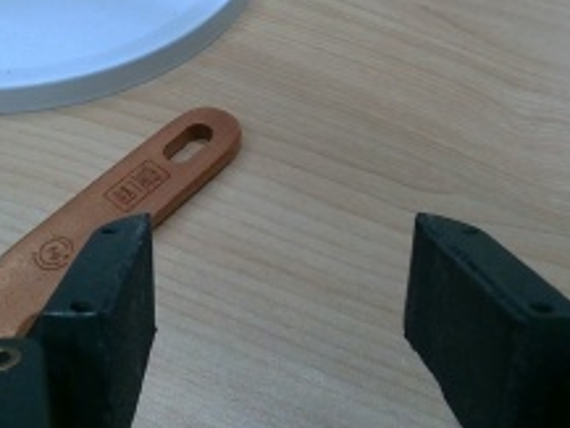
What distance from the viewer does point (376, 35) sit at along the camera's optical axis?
241 mm

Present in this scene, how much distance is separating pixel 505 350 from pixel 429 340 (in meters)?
0.021

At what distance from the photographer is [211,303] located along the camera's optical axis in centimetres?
16.6

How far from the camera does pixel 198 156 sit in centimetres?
18.6

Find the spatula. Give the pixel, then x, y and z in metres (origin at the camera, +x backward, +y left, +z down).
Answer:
[6,287], at (-0.154, 0.078, 0.021)

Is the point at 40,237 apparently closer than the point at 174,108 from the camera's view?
Yes

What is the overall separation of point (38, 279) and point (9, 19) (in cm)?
11.7

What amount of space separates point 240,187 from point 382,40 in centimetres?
9.6

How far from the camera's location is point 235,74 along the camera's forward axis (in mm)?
221

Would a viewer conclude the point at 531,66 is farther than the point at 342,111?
Yes

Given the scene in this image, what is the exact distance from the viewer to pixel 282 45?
233mm

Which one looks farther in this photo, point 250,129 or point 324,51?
point 324,51

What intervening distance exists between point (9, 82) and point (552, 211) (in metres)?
0.192

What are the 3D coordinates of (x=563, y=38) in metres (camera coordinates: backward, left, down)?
(-0.250, -0.116, -0.074)

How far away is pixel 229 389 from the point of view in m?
0.153

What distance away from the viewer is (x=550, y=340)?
0.072 m

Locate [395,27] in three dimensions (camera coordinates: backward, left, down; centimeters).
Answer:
(-24.5, -4.6, -7.8)

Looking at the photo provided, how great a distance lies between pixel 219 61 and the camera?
0.225 meters
